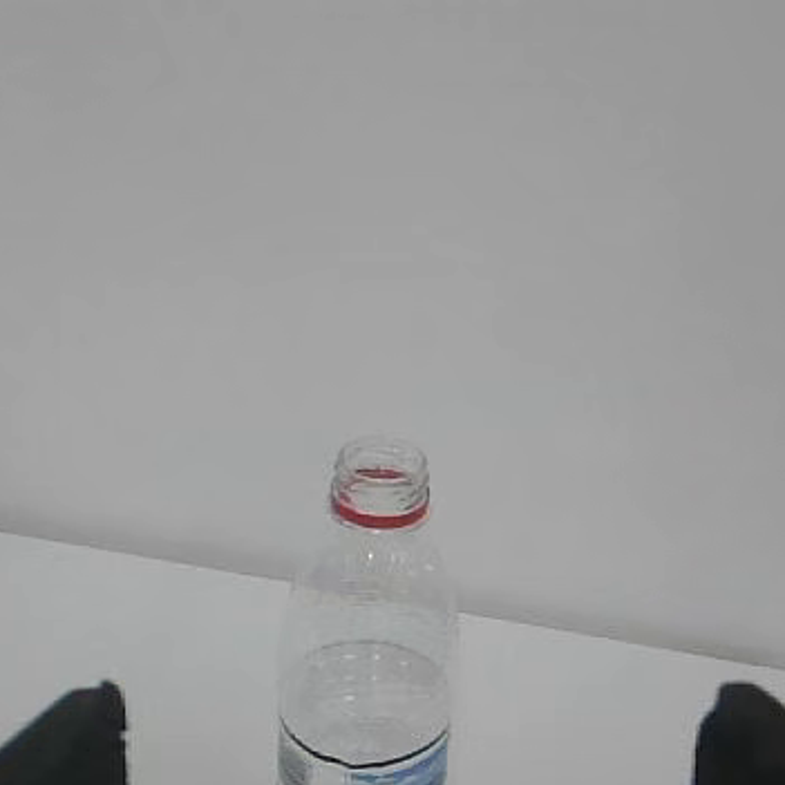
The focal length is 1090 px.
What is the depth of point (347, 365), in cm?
59.6
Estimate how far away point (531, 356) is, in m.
0.570
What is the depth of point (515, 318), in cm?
56.1
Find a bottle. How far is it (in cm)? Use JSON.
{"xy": [370, 627], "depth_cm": 34.6}
